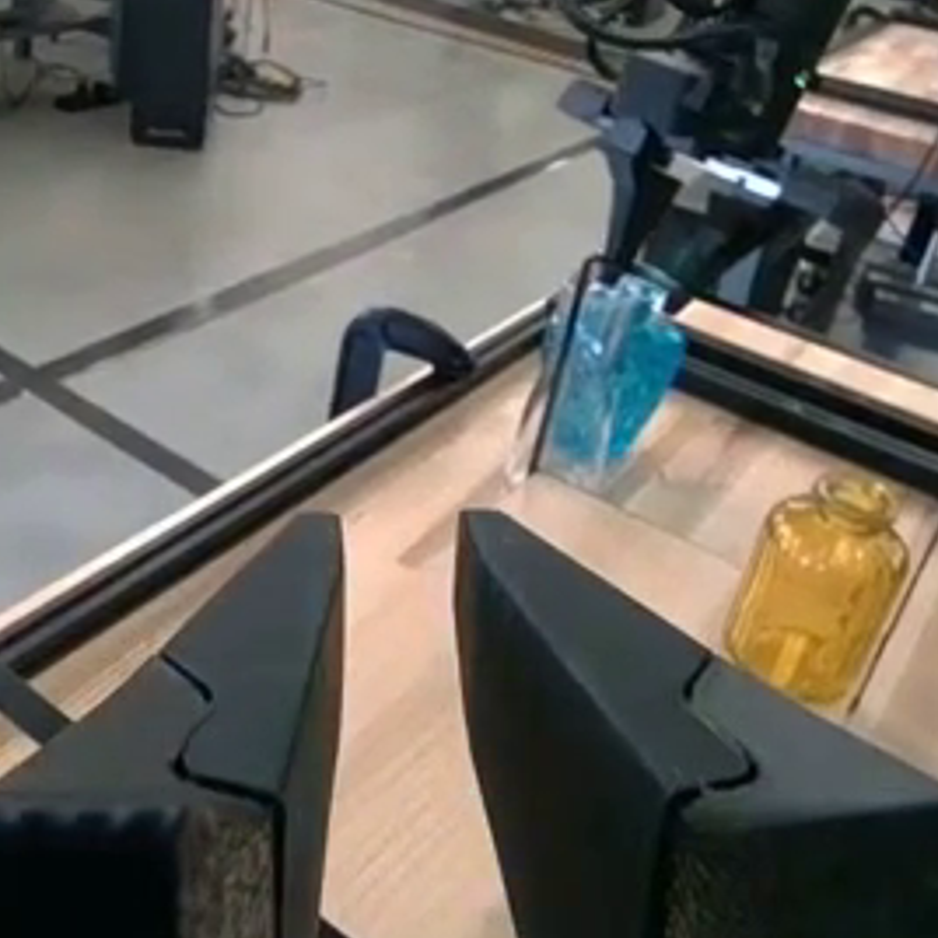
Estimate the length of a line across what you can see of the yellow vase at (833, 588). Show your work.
Actual size ~ 6.1 cm
Opposite edges: (755, 559), (889, 609)
Size in pixels = sqrt((889 - 755)**2 + (609 - 559)**2) = 143 px
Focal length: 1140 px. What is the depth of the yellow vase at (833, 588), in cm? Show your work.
Distance = focal length * actual size / size in pixels = 1140 * 6.1 / 143 = 48.6 cm
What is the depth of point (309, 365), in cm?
266.2
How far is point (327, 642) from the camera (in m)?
0.080
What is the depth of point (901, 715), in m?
0.577
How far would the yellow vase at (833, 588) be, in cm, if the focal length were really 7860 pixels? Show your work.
Distance = focal length * actual size / size in pixels = 7860 * 6.1 / 143 = 335.3 cm
